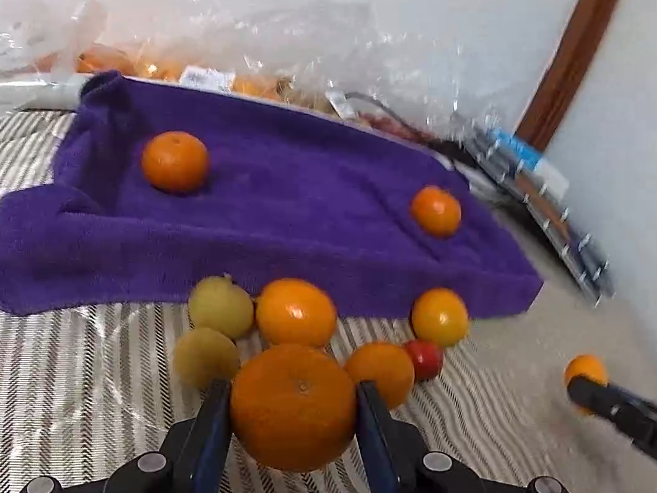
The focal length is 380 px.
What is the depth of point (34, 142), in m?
0.226
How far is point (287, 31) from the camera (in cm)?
39.5
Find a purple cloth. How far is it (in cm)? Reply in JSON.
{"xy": [307, 197], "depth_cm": 27.4}
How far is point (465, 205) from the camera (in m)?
0.333
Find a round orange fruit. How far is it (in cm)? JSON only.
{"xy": [293, 406], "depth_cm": 10.2}
